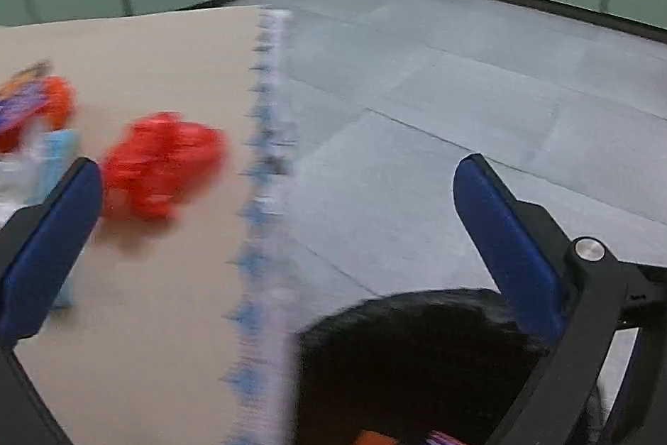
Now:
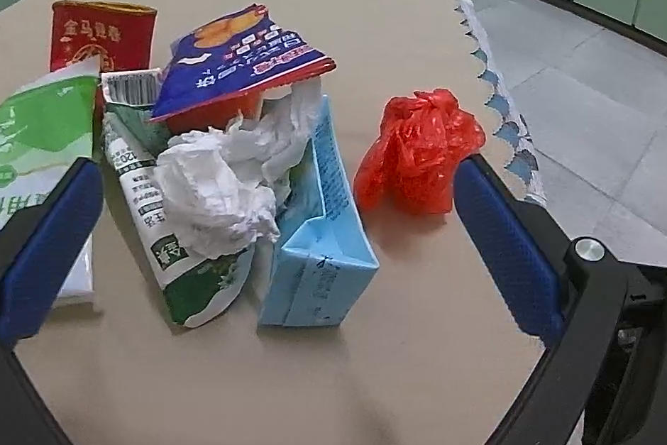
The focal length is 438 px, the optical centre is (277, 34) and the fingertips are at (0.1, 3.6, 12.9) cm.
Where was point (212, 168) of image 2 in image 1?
out of view
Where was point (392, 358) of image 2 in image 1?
[109, 334]
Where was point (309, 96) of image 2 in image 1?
[41, 133]
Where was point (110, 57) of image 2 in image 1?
out of view
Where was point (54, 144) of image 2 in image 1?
out of view
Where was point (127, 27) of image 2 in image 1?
out of view
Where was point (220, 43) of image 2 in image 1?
[8, 96]
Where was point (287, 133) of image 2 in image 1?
[25, 161]
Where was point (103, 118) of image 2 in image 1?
out of view
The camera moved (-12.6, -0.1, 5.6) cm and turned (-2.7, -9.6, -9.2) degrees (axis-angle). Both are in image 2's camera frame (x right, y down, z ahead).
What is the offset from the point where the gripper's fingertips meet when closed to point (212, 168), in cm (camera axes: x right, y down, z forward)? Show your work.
Match in image 1: out of view, so can't triangulate
Estimated depth ~ 16.1 cm
Right of the camera ~ -2.5 cm
Down from the camera ~ 5.1 cm
From the fingertips = (right, down, depth) - fingertips = (-2.5, 5.1, 16.1) - (0.1, 3.6, 12.9) = (-2.6, 1.5, 3.2) cm
Would the fingertips close on that exact spot? no
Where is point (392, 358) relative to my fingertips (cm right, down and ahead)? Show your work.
Match in image 1: (109, 334)
Lens distortion: too large to triangulate
Estimated depth ~ 13.8 cm
Right of the camera ~ 4.7 cm
Down from the camera ~ 13.3 cm
From the fingertips = (right, down, depth) - fingertips = (4.7, 13.3, 13.8) - (0.1, 3.6, 12.9) = (4.6, 9.7, 0.9) cm
Would the fingertips close on that exact spot? no
